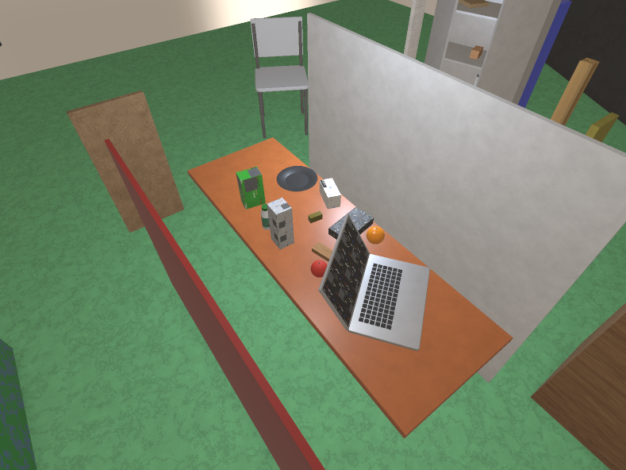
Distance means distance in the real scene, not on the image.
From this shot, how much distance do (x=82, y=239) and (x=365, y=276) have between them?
2.10 metres

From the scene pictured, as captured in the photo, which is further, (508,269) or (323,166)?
(323,166)

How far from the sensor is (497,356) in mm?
1733

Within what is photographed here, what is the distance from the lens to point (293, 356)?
1.97 metres

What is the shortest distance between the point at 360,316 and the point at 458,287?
2.251 feet

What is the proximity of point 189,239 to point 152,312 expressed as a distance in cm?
57.4

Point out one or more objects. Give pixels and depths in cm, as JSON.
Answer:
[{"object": "laptop", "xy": [374, 291], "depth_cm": 135.6}, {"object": "box", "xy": [330, 193], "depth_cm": 164.2}, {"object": "plate", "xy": [297, 179], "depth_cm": 181.5}]

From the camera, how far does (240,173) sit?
1587 mm

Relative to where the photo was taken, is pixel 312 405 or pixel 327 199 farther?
pixel 312 405

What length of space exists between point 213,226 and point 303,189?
110.8 centimetres

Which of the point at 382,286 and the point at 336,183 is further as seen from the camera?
the point at 336,183

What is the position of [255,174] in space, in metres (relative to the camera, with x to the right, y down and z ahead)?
(-0.244, -0.256, 1.583)

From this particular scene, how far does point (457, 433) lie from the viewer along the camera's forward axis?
1714mm

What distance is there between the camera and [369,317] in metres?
1.28

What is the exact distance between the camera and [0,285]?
2294mm

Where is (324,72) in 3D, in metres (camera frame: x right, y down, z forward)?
(0.058, -0.799, 1.854)

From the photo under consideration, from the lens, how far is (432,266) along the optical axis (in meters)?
1.83

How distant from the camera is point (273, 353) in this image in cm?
198.4
